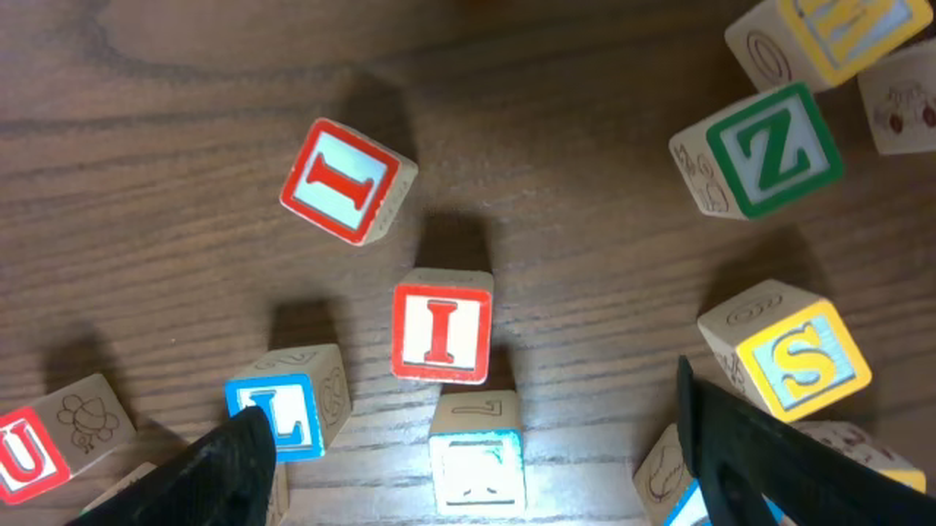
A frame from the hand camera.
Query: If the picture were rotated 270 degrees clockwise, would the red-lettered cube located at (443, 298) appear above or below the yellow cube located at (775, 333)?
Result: below
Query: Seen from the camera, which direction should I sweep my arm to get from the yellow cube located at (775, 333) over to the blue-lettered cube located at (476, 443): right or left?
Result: left
